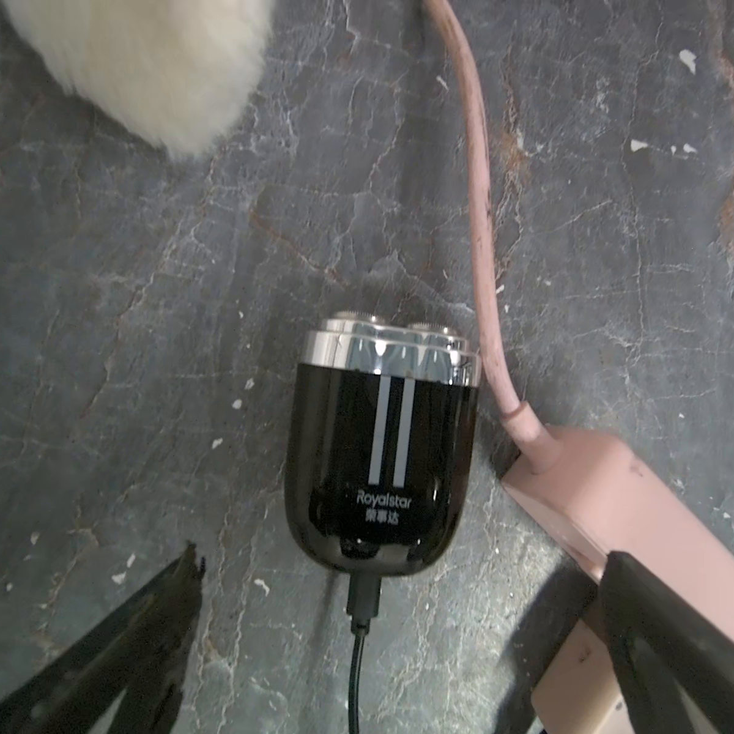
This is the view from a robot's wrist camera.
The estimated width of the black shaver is 5.0 cm.
